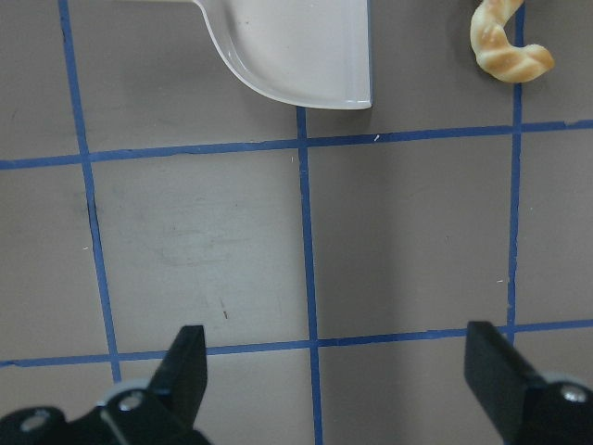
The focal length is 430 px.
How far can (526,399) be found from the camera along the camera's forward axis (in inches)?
4.16

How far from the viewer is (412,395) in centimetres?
53.5

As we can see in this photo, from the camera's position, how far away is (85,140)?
47.0 centimetres

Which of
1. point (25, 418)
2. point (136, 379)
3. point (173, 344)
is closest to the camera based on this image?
point (25, 418)

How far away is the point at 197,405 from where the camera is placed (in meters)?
0.132

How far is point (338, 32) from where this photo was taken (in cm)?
45.7

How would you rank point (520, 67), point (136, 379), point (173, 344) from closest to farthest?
1. point (173, 344)
2. point (520, 67)
3. point (136, 379)

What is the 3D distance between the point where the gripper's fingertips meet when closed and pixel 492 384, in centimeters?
5.6

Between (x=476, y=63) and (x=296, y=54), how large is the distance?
195 millimetres

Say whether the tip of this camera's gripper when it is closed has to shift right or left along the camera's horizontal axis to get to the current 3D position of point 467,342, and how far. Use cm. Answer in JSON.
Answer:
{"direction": "right", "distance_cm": 4.3}

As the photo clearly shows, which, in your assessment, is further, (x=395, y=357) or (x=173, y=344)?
(x=395, y=357)

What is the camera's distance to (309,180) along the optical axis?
48.5cm

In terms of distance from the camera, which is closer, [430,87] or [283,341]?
[430,87]

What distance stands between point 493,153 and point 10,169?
534 mm

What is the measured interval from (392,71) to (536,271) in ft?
0.941

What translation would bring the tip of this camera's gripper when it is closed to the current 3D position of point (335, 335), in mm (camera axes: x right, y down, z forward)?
(27, 97, 359)

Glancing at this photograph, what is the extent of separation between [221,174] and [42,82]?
0.695 ft

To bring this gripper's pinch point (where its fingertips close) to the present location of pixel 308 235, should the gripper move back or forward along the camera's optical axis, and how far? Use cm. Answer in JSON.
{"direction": "forward", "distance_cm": 33.6}

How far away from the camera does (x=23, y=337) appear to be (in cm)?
50.8

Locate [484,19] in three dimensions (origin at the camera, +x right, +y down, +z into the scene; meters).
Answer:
(0.184, -0.205, 0.440)

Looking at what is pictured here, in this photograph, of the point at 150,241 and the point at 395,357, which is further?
the point at 395,357

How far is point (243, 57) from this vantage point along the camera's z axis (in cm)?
45.9

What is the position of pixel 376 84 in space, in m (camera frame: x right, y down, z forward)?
(0.079, -0.148, 0.469)

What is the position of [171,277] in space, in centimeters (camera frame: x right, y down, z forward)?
(-15.2, 6.5, 50.0)

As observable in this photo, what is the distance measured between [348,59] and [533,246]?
0.988 feet

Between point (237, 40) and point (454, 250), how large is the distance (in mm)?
335

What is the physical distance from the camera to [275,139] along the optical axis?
47.6 cm
